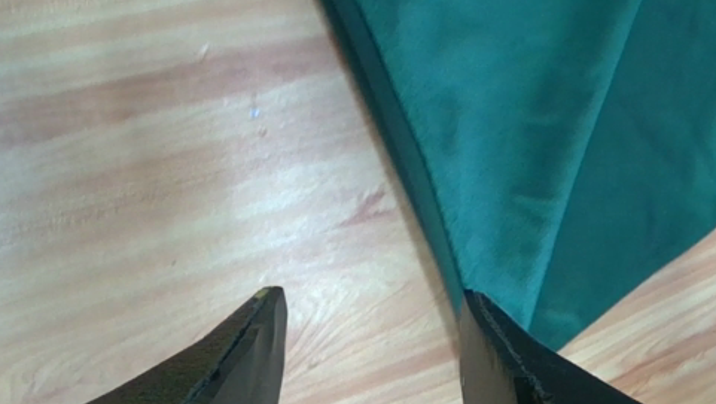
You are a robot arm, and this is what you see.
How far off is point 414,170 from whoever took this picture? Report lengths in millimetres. 267 mm
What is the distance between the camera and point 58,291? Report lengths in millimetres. 223 mm
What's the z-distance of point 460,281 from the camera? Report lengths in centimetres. 28.8 cm
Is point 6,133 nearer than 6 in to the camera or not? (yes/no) no
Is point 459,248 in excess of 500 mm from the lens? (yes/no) no
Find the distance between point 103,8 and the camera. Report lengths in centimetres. 21.1 cm
